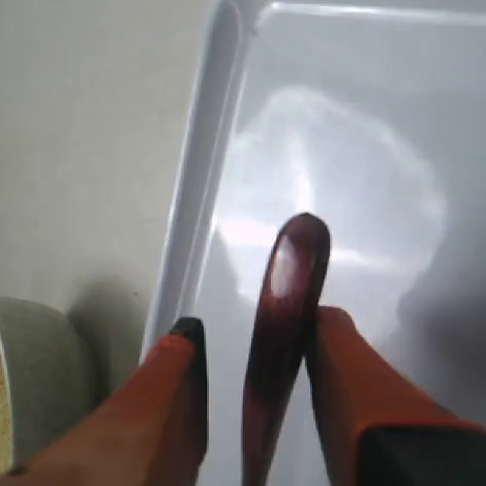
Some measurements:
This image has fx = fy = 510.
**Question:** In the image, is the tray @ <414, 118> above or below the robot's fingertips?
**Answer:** Above

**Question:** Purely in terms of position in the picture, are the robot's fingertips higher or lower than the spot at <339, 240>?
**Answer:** Lower

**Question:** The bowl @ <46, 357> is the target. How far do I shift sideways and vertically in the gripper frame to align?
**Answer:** Left 0.103 metres / down 0.081 metres

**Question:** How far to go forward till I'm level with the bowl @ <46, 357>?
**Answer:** Approx. 0.115 metres

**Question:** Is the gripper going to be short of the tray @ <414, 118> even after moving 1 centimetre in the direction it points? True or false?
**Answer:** True

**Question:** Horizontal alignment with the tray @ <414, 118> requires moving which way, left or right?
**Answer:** Right

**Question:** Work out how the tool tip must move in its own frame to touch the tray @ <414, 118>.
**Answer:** Right 0.039 metres / up 0.052 metres / forward 0.027 metres

